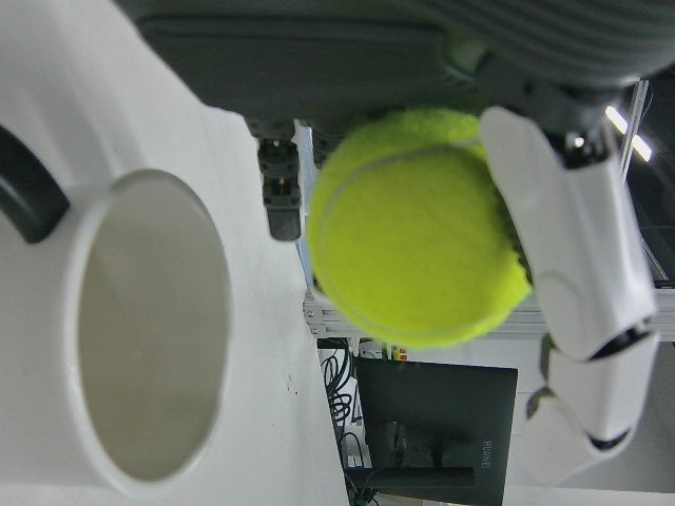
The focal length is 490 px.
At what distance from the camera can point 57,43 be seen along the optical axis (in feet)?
0.715

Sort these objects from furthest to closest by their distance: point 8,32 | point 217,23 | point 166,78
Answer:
1. point 166,78
2. point 8,32
3. point 217,23

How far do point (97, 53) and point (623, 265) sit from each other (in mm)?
255

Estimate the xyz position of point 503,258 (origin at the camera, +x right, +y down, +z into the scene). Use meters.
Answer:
(0.040, 0.002, 0.118)

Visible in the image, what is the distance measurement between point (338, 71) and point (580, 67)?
0.043 metres

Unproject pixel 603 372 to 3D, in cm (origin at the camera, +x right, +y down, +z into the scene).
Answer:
(5.2, 2.4, 9.6)

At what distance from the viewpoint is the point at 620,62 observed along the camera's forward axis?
71 mm

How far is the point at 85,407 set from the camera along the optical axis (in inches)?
5.07

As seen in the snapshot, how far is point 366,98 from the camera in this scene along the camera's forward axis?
0.342ft

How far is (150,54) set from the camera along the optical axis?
0.959 feet

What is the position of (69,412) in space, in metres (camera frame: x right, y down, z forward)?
(-0.069, 0.041, 0.123)

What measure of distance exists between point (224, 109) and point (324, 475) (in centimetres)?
74.1

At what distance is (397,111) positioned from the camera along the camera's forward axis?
4.49 inches

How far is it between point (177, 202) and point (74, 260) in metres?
0.067

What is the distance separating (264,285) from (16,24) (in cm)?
32.5

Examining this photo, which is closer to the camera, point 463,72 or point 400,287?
point 463,72

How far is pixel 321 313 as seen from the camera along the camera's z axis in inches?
26.24

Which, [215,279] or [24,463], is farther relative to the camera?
[215,279]

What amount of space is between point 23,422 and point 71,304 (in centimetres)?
3.3

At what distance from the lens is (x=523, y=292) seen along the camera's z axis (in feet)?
0.459

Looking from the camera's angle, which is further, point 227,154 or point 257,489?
point 257,489

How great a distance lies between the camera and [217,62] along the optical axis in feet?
0.314

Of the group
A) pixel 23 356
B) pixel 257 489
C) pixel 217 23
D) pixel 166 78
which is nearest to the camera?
pixel 217 23
